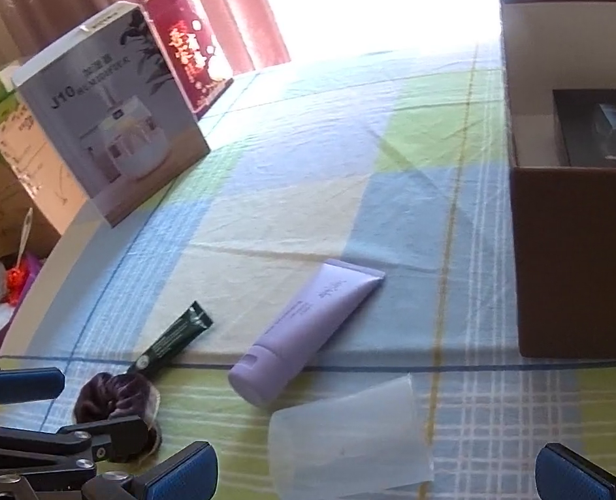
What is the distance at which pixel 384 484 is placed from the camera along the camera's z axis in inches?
8.25

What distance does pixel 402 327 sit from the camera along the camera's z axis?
27.2 centimetres

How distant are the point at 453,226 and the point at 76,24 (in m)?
1.738

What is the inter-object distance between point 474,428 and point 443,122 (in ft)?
0.933

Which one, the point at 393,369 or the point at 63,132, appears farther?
the point at 63,132

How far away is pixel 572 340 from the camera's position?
0.678 ft

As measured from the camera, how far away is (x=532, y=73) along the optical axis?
1.125 feet

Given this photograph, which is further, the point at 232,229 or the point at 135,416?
the point at 232,229

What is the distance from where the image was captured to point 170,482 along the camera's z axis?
0.098 meters

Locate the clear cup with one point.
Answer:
(349,446)

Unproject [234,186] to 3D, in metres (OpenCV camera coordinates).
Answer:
(-0.068, -0.059, 0.446)

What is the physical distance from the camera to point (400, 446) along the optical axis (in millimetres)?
221

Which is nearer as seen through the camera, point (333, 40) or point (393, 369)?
point (393, 369)

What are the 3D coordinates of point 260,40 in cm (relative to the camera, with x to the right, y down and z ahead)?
(-16.2, -65.4, 141.7)

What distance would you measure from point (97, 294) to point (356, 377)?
0.868ft

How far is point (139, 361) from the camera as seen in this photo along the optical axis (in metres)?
0.312

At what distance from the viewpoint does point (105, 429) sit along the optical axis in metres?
0.234

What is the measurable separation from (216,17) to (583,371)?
1493 mm
